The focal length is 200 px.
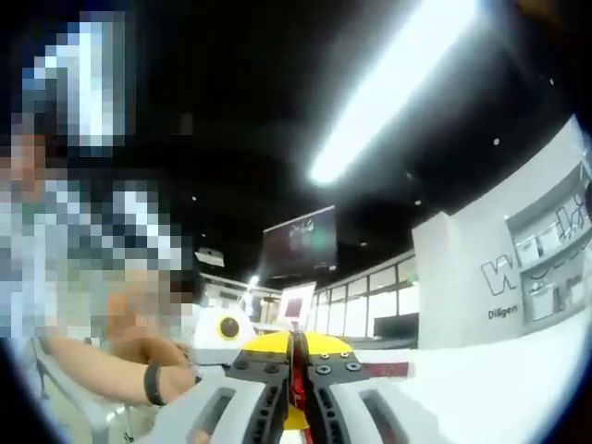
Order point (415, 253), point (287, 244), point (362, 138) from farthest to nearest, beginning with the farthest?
point (415, 253) → point (362, 138) → point (287, 244)

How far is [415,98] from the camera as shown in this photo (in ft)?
4.464

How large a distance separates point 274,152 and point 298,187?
0.614m

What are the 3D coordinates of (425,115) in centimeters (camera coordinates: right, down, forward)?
(139.5, -134.4, 148.2)

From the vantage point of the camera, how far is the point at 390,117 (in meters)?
1.616

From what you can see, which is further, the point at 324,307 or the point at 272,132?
the point at 324,307

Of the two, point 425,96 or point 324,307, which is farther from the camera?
point 324,307

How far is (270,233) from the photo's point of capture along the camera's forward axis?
1.304 metres

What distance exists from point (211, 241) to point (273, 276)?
322.0cm

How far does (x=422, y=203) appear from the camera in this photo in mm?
2497

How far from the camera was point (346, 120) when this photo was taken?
154.8 centimetres

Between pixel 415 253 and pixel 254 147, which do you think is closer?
pixel 254 147

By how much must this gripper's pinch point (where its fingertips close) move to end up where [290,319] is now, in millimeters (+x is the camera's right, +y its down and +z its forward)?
(-48, 378, 839)

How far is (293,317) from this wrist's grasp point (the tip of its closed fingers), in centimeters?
90.9

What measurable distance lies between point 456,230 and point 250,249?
12.322ft

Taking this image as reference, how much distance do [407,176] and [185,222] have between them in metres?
3.856

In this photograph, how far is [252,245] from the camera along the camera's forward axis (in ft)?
12.610

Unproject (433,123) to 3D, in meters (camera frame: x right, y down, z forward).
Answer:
(1.538, -1.296, 1.528)

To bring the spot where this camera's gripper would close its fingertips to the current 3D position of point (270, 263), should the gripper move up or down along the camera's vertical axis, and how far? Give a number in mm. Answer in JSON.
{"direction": "down", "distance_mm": 103}

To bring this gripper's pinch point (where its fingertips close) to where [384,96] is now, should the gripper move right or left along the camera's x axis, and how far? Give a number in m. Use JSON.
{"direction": "right", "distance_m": 0.720}

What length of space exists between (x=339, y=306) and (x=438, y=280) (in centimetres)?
302.9

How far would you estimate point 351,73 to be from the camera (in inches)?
51.58

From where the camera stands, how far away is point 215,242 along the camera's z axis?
387.7cm

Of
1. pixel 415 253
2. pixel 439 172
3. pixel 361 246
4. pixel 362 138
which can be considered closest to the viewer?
pixel 362 138

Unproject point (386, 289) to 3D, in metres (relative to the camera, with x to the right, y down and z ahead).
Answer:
(1.847, 1.079, 3.689)

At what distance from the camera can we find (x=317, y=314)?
5.104 metres

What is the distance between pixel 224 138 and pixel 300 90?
3.462 ft
